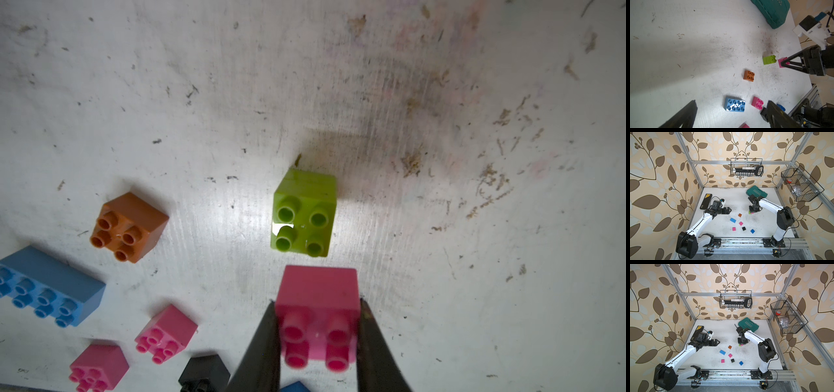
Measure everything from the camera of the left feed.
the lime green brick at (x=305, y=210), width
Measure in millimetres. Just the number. 32
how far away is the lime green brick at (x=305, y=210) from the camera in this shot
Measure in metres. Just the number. 0.113
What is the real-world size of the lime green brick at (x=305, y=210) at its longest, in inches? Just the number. 1.8
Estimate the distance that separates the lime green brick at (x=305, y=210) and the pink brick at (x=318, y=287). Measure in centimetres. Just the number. 3.6
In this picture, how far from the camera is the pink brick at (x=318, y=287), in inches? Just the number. 3.6
